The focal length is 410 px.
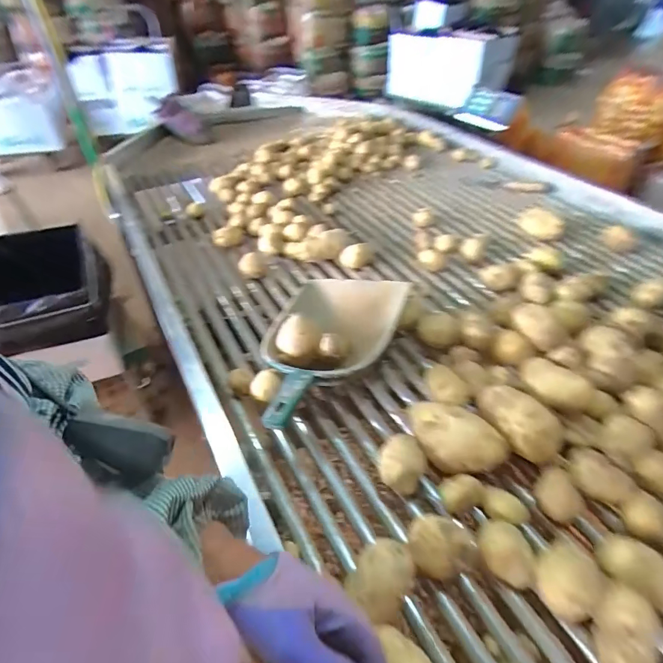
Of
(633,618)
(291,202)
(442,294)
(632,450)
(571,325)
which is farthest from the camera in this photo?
(291,202)

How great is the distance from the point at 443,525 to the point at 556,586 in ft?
0.36

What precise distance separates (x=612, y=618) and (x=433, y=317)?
396 millimetres

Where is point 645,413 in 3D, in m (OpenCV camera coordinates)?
(0.369, 0.096, 0.479)

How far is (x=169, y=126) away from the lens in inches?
56.56

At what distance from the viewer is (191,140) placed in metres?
1.42

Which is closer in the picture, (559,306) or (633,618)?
(633,618)

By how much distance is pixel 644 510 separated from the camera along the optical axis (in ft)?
1.41

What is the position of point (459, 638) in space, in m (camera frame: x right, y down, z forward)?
(0.120, 0.286, 0.380)

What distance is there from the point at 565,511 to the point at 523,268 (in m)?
0.45

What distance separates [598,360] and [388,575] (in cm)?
38.1

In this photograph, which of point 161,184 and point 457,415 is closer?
point 457,415

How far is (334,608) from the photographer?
0.895 ft

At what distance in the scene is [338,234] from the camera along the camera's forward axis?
83.8 cm

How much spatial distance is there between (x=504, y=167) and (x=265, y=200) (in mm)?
661

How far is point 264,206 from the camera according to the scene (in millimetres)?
966

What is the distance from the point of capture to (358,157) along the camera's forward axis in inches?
44.48

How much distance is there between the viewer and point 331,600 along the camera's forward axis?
275mm

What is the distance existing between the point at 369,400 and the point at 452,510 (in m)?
0.19

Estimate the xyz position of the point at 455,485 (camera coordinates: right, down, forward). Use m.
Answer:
(0.138, 0.171, 0.452)

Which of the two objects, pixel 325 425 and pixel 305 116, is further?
pixel 305 116

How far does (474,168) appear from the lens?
1155 mm

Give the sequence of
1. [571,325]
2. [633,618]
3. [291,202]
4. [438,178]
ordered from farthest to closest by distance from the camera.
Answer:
[438,178]
[291,202]
[571,325]
[633,618]
